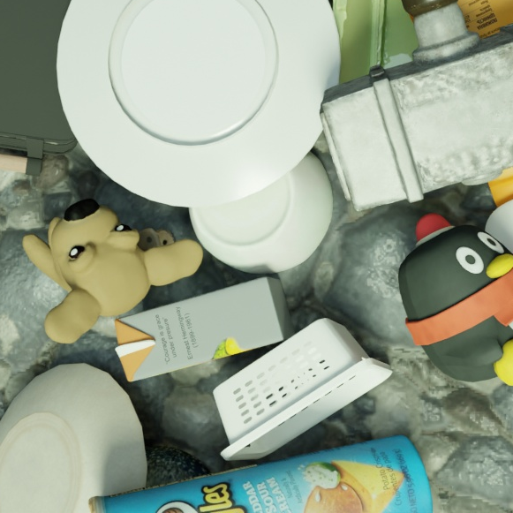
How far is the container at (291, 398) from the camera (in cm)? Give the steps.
Edges: (223, 458), (378, 360)
Actual size ~ 13.6 cm
Size in pixels = sqrt((378 - 223)**2 + (458 - 360)**2) = 183 px
Focal length ~ 810 px
Distance from the camera = focal length * actual size / size in pixels = 810 * 13.6 / 183 = 60.2 cm
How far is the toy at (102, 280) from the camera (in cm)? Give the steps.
Edges: (44, 330), (198, 242)
Actual size ~ 13.7 cm
Size in pixels = sqrt((198 - 44)**2 + (330 - 242)**2) = 177 px
Distance from the camera = focal length * actual size / size in pixels = 810 * 13.7 / 177 = 62.7 cm
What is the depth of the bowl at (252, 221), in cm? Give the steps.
Edges: (200, 243), (330, 183)
Actual size ~ 11.2 cm
Size in pixels = sqrt((330 - 200)**2 + (243 - 183)**2) = 143 px
Distance from the camera = focal length * actual size / size in pixels = 810 * 11.2 / 143 = 63.4 cm
